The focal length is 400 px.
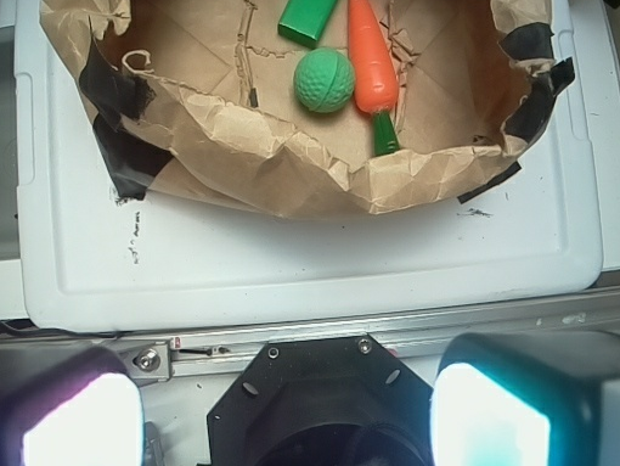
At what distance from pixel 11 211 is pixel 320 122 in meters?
0.228

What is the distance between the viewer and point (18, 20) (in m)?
0.264

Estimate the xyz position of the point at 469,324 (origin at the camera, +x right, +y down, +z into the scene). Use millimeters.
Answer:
(106, 60, 271)

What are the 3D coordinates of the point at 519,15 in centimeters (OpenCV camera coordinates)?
(10.0, -10.3, 18.8)

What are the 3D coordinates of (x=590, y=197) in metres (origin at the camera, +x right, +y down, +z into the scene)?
(0.193, -0.024, 0.279)

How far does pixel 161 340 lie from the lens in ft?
0.850

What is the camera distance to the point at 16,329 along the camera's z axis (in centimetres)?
25.9

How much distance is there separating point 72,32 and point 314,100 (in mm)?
141

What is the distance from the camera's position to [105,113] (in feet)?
0.560

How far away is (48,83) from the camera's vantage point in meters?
0.263

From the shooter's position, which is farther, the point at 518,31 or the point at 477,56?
the point at 477,56

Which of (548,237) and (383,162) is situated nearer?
(383,162)

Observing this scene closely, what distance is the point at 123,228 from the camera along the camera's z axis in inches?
10.31

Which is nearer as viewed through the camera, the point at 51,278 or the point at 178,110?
the point at 178,110

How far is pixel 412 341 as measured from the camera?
0.268 metres

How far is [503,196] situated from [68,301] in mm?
304

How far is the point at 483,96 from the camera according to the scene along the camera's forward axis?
278mm

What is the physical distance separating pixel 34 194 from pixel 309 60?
0.686 feet

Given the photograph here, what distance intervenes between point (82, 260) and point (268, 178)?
169mm

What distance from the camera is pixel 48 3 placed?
0.572 feet

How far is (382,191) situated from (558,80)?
0.303 ft
